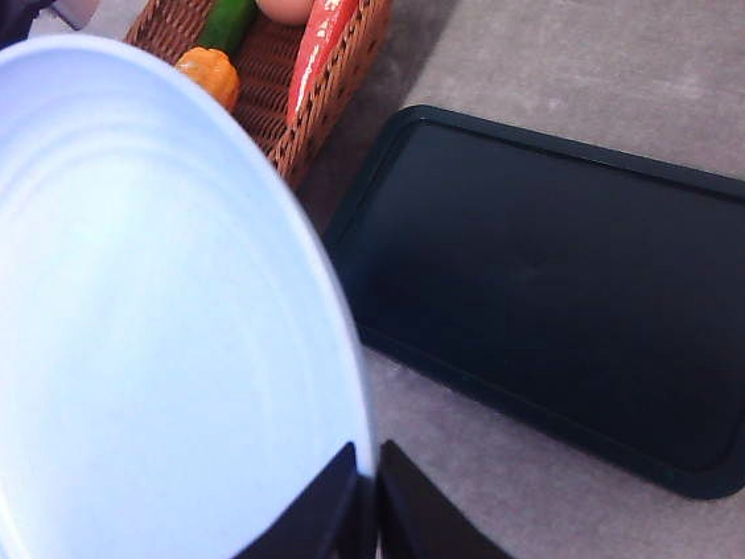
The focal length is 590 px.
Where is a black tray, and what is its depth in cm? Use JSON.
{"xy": [587, 287], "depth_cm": 32.6}
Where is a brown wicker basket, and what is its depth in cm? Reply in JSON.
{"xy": [167, 27], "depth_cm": 45.9}
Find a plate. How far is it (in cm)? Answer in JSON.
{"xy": [149, 370], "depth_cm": 17.7}
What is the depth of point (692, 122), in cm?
33.9
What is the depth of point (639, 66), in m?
0.36
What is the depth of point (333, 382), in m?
0.14
